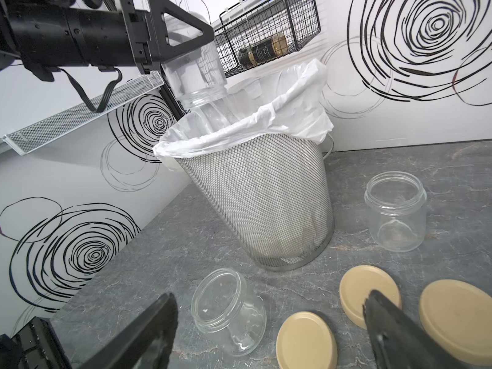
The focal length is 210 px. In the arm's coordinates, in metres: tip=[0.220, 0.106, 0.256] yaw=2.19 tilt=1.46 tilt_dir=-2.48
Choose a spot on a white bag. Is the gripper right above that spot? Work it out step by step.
White bag: at (260, 113)
Where the gripper would land: below the image
Error right in the image ≈ -0.003 m
Error up in the image ≈ 0.178 m
Image right, in the arm's axes = (cos(yaw), sin(yaw)) = (cos(2.19), sin(2.19)) = (-0.580, 0.814)
Image up, in the arm's axes = (-sin(yaw), cos(yaw)) = (-0.814, -0.580)
Move = error right · image right + error up · image up = -0.003 · (-0.580, 0.814) + 0.178 · (-0.814, -0.580) = (-0.143, -0.106) m
Target = tip + move = (0.220, 0.106) + (-0.143, -0.106) = (0.077, 0.000) m
Distance to move = √((-0.143)² + (-0.106)²) = 0.178 m
Lined up (within 0.02 m)? 0.178 ≥ 0.02, so no
